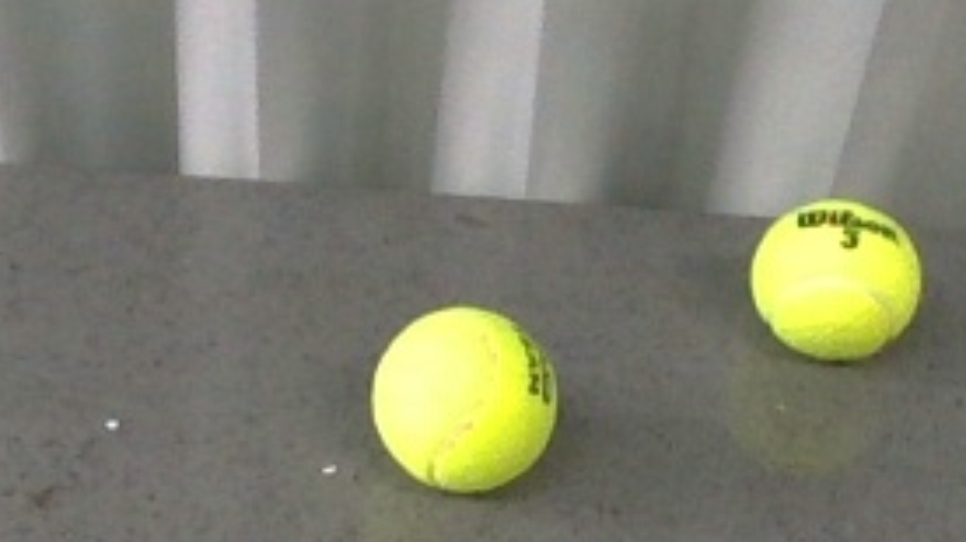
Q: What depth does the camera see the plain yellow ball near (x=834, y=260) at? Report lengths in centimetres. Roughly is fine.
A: Roughly 58 centimetres
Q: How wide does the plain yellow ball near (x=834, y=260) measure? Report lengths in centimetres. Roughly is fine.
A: Roughly 7 centimetres
